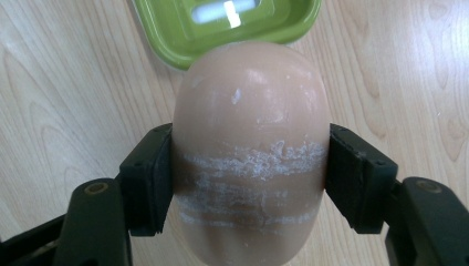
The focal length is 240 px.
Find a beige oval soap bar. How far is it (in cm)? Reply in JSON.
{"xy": [249, 147], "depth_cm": 6.3}
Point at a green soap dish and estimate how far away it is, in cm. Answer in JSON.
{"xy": [189, 26], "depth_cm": 14.0}
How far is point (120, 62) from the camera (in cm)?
14.8
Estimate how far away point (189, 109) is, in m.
0.068
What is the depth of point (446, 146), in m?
0.195
